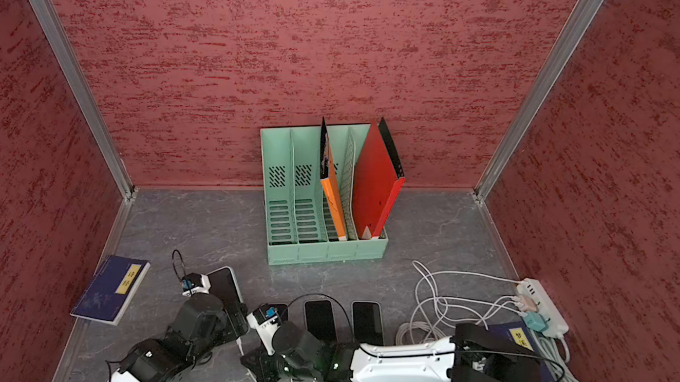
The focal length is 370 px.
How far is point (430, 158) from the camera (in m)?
1.178
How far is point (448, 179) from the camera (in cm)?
124.3
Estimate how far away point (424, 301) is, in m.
0.962
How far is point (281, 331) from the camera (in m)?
0.656
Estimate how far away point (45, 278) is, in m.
0.862
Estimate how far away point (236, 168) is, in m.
1.213
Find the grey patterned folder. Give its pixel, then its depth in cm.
(350, 149), 104.9 cm
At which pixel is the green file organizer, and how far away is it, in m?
(301, 229), 1.128 m
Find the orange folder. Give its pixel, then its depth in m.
(327, 177), 0.829 m
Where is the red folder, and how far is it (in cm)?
(375, 201), 92.5 cm
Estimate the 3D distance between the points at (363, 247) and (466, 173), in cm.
48.9
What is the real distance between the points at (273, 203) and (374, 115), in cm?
40.0
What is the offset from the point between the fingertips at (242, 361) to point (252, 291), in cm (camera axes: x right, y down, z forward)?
0.4, -11.4, 20.0
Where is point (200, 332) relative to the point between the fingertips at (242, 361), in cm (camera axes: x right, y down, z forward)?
-4.3, -12.1, -19.8
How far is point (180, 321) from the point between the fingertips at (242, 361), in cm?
26.2
